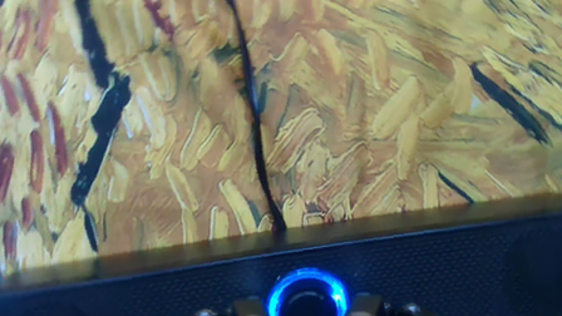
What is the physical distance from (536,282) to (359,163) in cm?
10.7

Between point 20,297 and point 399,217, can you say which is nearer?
point 20,297

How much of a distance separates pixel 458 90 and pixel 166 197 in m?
0.172

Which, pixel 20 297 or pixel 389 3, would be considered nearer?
pixel 20 297

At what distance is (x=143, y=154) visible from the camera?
0.310m

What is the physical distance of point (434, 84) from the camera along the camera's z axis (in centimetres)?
31.1

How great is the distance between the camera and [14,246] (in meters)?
0.313

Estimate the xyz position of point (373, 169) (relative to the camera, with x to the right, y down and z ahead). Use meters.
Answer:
(0.052, 0.007, 0.314)

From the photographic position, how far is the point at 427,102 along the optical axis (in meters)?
0.311

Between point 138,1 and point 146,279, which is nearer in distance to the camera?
point 146,279

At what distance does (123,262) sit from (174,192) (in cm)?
4.7

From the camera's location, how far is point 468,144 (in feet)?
1.031

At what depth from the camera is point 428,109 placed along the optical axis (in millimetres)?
311

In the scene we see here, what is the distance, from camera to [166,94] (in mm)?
309

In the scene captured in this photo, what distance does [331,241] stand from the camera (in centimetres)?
26.5

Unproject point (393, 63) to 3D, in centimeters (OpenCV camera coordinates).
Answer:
(6.2, -5.2, 31.0)

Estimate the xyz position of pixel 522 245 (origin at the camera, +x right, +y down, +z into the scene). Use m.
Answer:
(0.114, 0.041, 0.262)

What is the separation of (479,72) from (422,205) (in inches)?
3.21

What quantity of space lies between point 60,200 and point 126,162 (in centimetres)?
4.0

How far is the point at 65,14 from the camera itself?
1.004 ft

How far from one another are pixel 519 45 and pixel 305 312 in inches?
7.45
